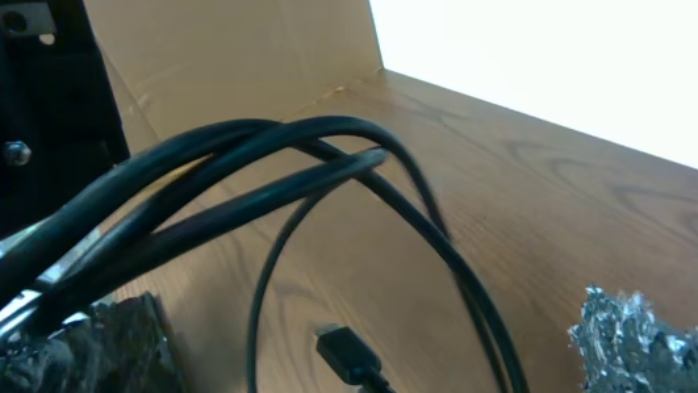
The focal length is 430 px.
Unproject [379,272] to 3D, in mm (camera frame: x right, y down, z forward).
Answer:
(44, 110, 617)

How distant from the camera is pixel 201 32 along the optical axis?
911 mm

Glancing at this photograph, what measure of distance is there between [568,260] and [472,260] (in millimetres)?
121

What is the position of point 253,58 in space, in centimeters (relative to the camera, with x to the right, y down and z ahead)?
(-22.2, -32.1, 98.9)

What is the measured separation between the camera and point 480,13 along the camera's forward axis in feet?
2.600

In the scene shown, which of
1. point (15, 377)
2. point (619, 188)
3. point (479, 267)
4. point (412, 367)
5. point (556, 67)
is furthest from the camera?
point (556, 67)

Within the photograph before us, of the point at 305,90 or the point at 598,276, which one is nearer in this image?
the point at 598,276

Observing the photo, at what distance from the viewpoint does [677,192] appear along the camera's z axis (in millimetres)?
583

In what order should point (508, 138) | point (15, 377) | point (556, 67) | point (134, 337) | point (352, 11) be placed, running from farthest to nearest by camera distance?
1. point (352, 11)
2. point (508, 138)
3. point (556, 67)
4. point (134, 337)
5. point (15, 377)

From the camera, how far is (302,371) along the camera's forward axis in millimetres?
529

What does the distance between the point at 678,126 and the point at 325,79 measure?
2.512 feet

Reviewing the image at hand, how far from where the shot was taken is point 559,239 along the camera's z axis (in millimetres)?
576

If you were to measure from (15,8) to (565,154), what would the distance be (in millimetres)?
743

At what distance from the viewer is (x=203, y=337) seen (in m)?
0.617

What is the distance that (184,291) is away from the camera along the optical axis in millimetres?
702

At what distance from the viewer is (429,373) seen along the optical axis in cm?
48.2

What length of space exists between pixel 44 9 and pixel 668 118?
2.397 feet

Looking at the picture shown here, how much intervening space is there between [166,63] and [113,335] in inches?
36.94

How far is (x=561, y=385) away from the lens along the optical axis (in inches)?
17.05

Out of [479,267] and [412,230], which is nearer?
[479,267]

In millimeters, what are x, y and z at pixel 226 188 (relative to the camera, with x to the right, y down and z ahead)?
(-258, -17, 908)

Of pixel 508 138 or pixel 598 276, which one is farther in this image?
pixel 508 138
